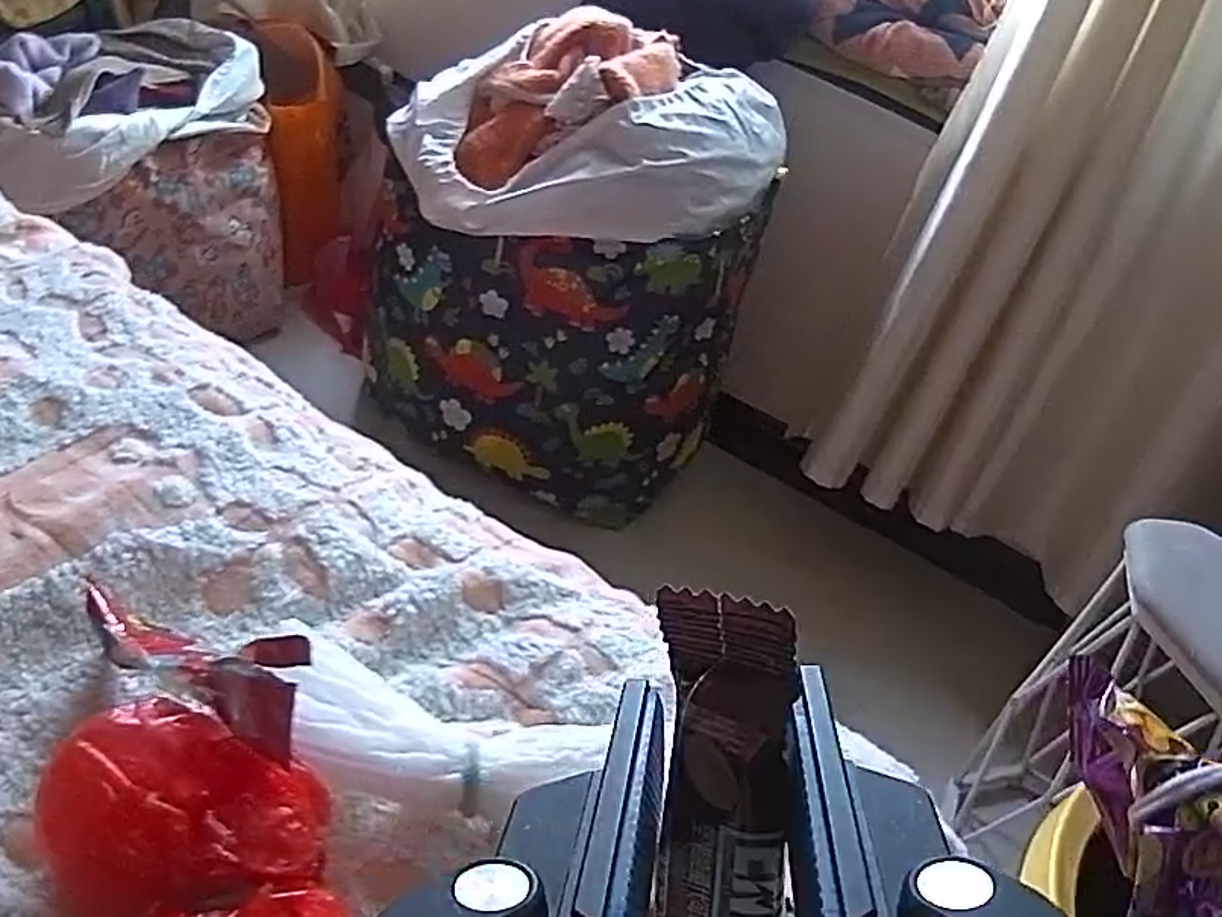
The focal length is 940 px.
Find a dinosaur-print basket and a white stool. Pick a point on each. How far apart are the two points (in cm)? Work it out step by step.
Dinosaur-print basket: pixel (563, 363), depth ≈ 112.6 cm
White stool: pixel (1186, 602), depth ≈ 78.0 cm
Difference in the image plane ≈ 67.2 cm
Depth difference = 112.6 - 78.0 = 34.6 cm
Distance = √(difference in the image plane² + depth difference²) = √(67.2² + 34.6²) = 75.6 cm
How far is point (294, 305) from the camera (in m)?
1.44
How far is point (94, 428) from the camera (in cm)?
30.9
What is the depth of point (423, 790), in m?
0.23
